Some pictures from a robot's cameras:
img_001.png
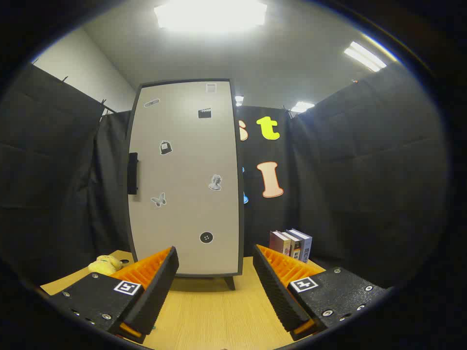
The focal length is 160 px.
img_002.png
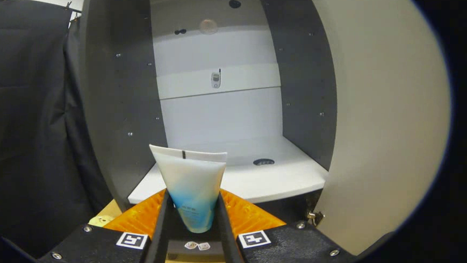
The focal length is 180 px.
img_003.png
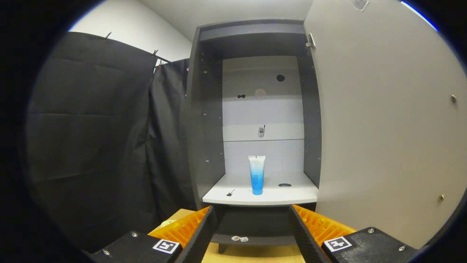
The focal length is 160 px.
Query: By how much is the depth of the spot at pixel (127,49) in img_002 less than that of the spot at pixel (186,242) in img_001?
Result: 285 mm
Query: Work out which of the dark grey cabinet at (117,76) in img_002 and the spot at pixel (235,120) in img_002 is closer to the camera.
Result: the dark grey cabinet at (117,76) in img_002
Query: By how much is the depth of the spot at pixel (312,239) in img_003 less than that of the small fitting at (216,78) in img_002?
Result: 173 mm
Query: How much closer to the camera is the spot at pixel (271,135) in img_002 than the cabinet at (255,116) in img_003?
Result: 73 mm
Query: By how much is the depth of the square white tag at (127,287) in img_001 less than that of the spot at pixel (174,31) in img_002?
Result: 161 mm
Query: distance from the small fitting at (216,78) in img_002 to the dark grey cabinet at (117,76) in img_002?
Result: 143 mm
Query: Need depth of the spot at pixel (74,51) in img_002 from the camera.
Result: 331 mm
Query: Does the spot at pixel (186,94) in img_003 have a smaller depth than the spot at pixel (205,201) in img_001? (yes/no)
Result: yes
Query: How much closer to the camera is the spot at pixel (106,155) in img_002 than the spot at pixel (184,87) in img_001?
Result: 369 mm
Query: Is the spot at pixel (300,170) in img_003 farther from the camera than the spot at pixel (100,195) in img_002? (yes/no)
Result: no
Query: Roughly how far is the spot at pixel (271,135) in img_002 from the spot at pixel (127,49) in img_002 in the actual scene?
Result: 237 mm
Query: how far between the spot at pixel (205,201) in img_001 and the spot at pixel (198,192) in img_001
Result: 36 mm
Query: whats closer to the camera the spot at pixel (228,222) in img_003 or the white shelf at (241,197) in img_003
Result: the white shelf at (241,197) in img_003
